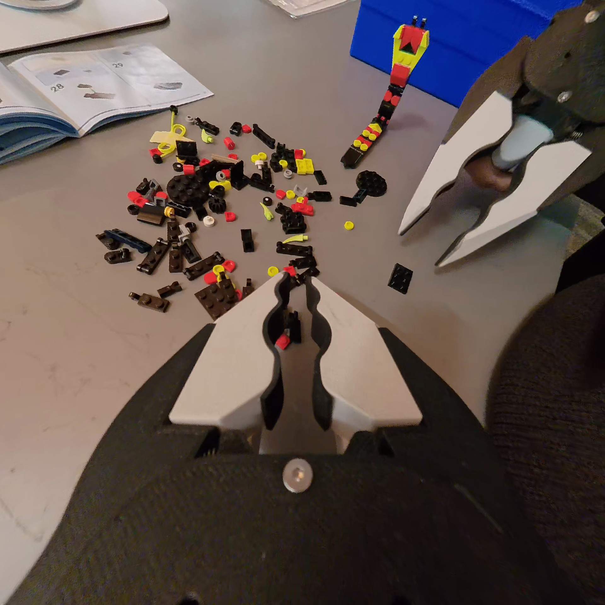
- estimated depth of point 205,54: 28.8 centimeters
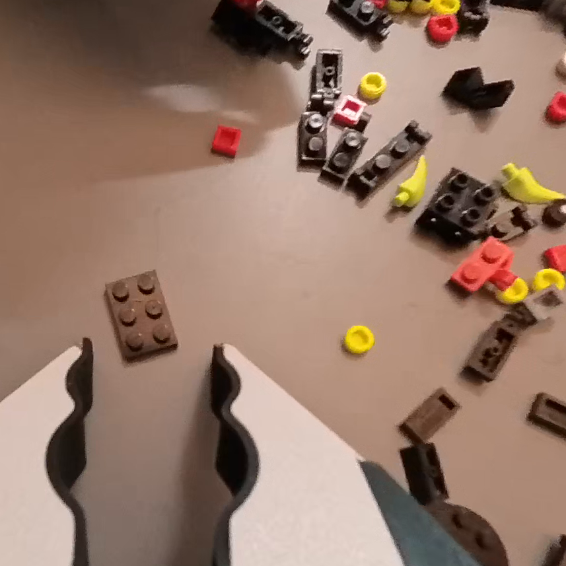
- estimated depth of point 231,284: 16.6 centimeters
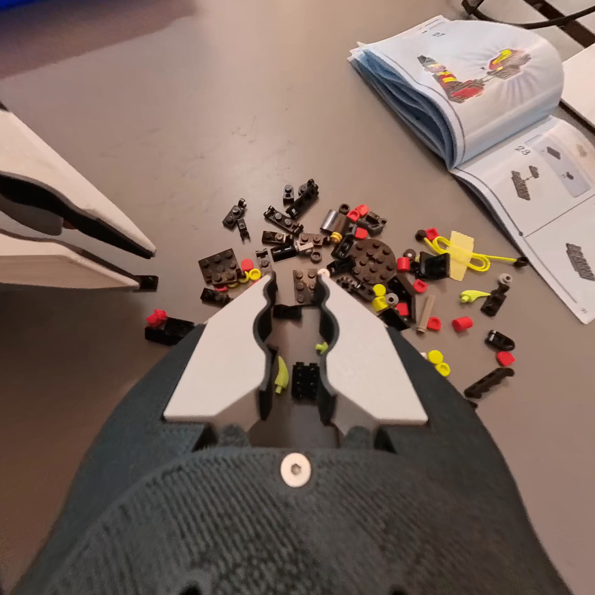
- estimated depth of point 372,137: 19.4 centimeters
